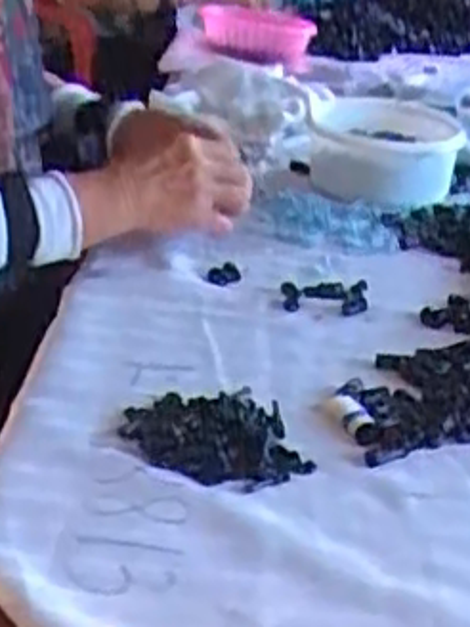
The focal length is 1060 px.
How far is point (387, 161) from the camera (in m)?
1.097
